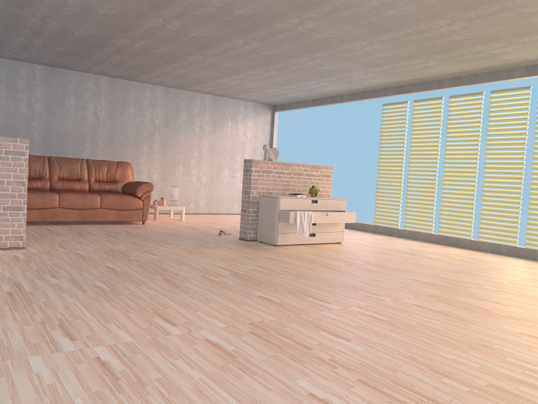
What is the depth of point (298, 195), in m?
6.049
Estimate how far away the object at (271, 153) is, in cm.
621.8
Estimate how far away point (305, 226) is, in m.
5.627
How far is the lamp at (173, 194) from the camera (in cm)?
832.4
